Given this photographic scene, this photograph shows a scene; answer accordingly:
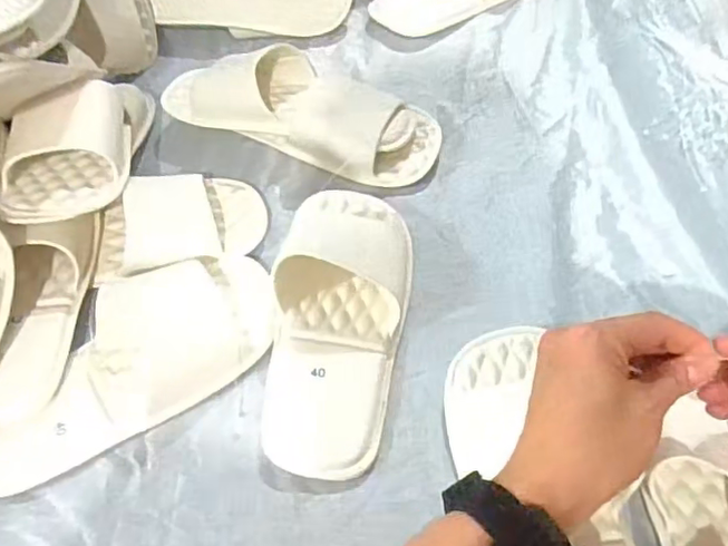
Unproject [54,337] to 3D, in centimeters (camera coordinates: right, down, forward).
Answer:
(-21.9, 4.5, 46.8)

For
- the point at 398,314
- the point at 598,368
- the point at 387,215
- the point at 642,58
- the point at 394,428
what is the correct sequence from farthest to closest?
the point at 642,58, the point at 387,215, the point at 398,314, the point at 394,428, the point at 598,368

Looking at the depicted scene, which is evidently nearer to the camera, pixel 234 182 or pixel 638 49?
pixel 234 182

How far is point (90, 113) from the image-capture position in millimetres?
508

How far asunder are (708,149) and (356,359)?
1.232 ft

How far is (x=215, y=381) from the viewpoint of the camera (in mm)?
463

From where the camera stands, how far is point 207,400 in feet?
1.52

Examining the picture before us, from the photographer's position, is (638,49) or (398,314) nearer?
(398,314)

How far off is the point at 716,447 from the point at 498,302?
0.17 m

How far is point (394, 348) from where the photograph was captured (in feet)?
1.56

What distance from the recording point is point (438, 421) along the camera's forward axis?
0.45 m

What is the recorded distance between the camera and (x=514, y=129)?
0.62 metres

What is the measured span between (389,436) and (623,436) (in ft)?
0.54

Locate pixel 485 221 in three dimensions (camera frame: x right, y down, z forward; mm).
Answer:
(101, -43, 560)

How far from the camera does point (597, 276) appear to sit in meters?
0.52

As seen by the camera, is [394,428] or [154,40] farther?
[154,40]

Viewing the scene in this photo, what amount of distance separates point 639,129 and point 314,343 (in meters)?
0.37

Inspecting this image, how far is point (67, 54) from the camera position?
51.6 cm

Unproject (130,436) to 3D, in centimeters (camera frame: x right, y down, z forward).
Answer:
(-15.8, 11.1, 44.9)

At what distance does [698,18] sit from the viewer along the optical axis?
718 mm

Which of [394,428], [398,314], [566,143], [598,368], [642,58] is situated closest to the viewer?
[598,368]

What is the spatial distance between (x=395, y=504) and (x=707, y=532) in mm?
180

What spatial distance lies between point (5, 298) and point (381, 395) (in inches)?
10.38
